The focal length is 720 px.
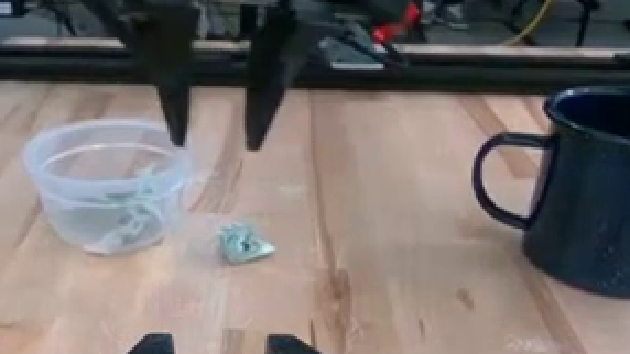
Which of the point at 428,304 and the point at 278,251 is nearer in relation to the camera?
the point at 428,304

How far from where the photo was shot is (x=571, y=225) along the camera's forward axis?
44.1 centimetres

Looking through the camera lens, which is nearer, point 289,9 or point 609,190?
point 289,9

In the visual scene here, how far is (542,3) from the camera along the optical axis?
12.560ft

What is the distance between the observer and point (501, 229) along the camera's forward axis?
501 millimetres

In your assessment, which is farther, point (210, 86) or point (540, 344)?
point (210, 86)

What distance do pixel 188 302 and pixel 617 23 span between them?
4061 millimetres

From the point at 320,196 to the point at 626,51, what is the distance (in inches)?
17.75

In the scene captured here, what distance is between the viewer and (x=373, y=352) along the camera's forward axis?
0.36 meters

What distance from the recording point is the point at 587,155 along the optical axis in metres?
0.42

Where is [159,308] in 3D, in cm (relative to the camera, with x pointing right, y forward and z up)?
(-8.4, 38.1, -7.2)

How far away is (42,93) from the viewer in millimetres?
700

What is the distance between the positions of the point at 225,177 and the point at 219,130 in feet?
0.32

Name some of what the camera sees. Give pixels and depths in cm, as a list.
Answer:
- mug [628,185]: 41.2 cm

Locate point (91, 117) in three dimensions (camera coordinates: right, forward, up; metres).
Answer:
(-0.206, 0.649, 0.056)

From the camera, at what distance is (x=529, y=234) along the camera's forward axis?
0.46 meters

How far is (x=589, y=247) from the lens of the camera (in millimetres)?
439

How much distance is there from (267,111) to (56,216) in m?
0.15
